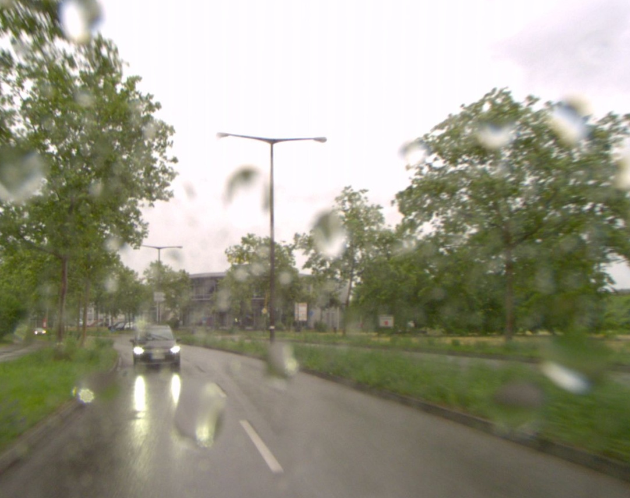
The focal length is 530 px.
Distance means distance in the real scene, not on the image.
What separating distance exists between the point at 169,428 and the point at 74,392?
4.07m

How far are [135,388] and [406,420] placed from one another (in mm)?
8009

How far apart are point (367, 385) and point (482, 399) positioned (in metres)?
3.66

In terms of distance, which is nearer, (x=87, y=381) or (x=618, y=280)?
(x=87, y=381)

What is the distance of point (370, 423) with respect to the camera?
28.4ft

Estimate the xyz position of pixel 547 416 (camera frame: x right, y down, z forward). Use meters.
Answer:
(2.73, 2.07, 6.86)

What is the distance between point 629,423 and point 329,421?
4.36 meters

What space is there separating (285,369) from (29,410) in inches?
437

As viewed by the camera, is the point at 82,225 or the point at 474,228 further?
the point at 474,228

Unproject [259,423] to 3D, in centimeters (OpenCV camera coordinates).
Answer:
(-94, 287, 844)

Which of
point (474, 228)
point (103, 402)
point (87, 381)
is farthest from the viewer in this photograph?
point (474, 228)

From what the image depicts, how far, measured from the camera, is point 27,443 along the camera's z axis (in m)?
6.40

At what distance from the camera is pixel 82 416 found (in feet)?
30.1

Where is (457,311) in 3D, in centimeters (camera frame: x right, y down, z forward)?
(1485, 716, 6164)

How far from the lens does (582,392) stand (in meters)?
7.24

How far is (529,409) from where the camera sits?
7247 millimetres

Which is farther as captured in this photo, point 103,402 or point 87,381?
point 87,381

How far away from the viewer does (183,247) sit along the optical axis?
57.5 m

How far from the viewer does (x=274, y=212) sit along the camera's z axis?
82.3 ft

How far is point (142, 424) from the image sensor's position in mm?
8399

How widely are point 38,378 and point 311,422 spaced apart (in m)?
7.90

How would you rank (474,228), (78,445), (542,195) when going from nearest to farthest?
1. (78,445)
2. (542,195)
3. (474,228)

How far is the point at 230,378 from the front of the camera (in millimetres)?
15449
